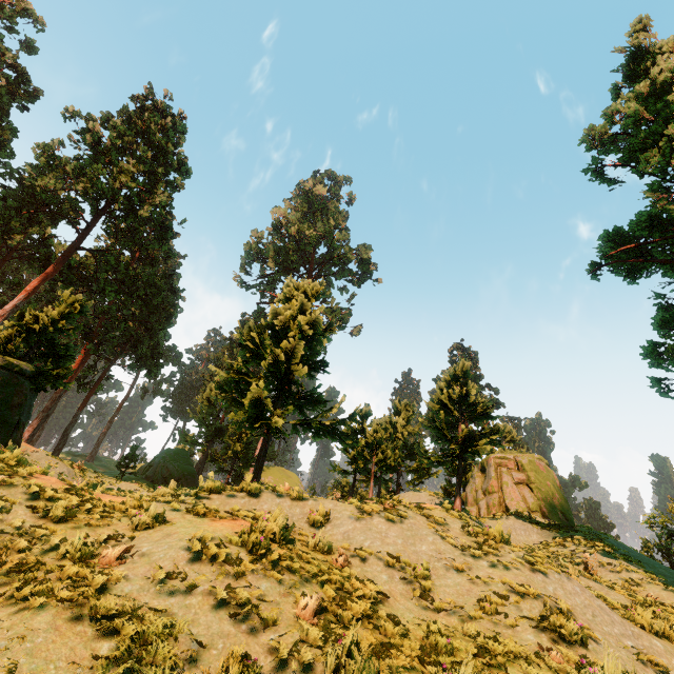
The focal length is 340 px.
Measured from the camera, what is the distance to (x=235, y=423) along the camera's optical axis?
12008 millimetres

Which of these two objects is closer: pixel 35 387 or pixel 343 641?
pixel 343 641

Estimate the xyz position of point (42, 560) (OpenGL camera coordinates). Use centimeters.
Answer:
(-441, -335, -505)

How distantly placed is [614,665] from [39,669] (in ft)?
22.8

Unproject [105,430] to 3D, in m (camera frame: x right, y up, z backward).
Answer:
(-40.53, -16.34, -59.09)

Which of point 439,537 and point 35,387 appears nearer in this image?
point 439,537

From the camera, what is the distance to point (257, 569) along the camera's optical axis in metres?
5.52

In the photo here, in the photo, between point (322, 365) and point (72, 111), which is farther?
point (72, 111)

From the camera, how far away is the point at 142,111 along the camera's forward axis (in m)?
29.0

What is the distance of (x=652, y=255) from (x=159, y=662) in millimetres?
20438

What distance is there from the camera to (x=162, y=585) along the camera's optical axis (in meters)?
4.53

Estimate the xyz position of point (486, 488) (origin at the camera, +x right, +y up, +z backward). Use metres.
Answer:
(8.87, -9.00, -20.06)

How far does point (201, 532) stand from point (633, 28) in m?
26.5

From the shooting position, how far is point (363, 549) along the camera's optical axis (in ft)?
24.8

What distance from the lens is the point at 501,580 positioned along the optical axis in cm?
727

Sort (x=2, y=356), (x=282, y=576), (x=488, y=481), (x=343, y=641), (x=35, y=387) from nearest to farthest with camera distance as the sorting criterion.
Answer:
(x=343, y=641) → (x=282, y=576) → (x=2, y=356) → (x=35, y=387) → (x=488, y=481)

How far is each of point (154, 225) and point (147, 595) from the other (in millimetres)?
29026

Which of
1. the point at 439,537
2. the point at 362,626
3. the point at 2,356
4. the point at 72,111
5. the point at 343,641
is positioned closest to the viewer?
the point at 343,641

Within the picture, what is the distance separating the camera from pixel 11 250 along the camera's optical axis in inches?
1216

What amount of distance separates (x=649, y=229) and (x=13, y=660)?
785 inches

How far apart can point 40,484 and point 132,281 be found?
31.3m

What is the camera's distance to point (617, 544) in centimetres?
1689

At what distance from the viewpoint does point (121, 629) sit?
148 inches
